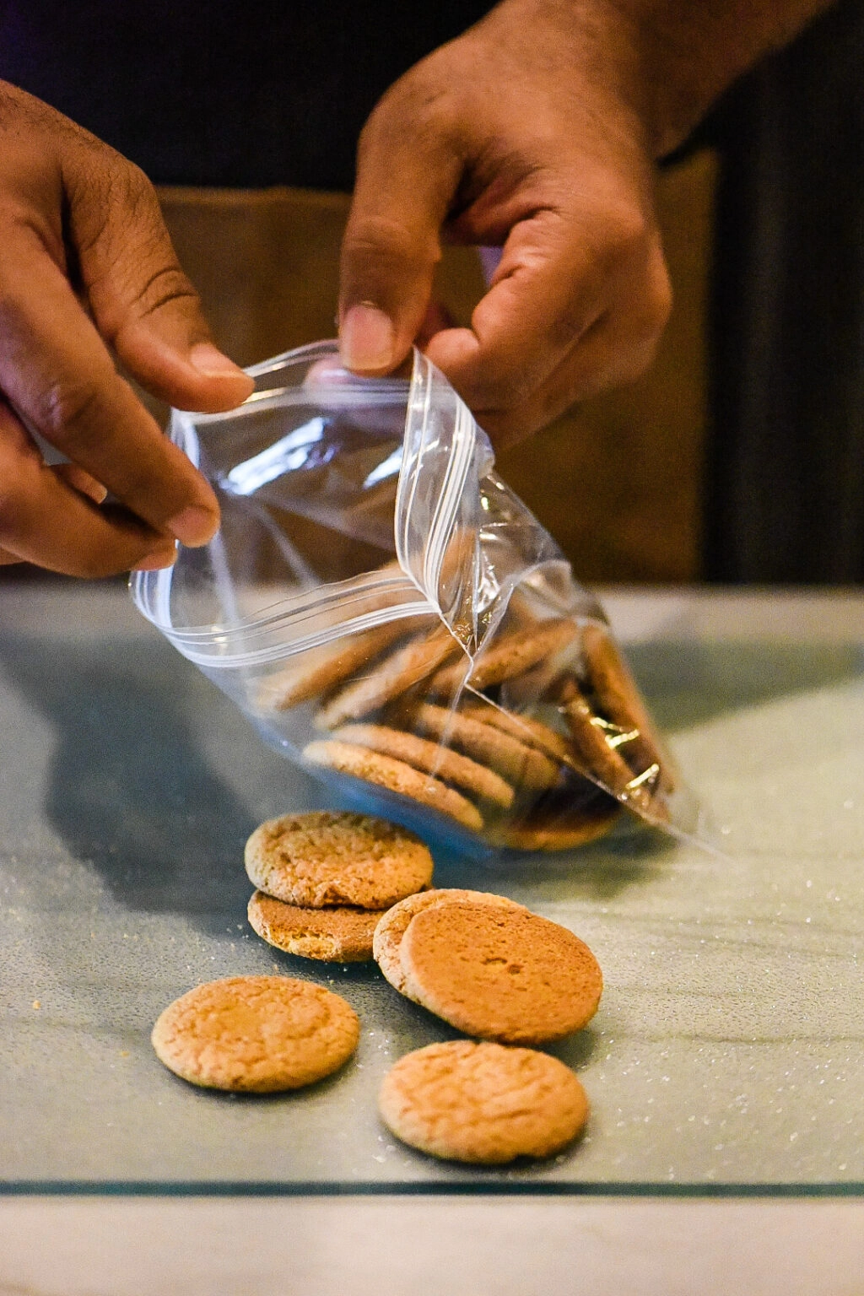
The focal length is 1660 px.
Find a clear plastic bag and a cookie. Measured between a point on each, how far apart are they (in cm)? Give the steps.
Clear plastic bag: at (407, 614), depth ~ 44.3 cm
Cookie: at (256, 1033), depth ~ 38.3 cm
Difference in the image plane ~ 10.4 cm
Depth difference = 44.3 - 38.3 = 6.0 cm
Straight-line distance = sqrt(difference in the image plane**2 + depth difference**2) = sqrt(10.4**2 + 6.0**2) = 12.0 cm
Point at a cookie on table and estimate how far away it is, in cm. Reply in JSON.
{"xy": [482, 1102], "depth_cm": 36.1}
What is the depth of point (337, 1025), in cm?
38.9
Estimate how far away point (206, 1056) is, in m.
0.376
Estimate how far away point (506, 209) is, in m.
0.507
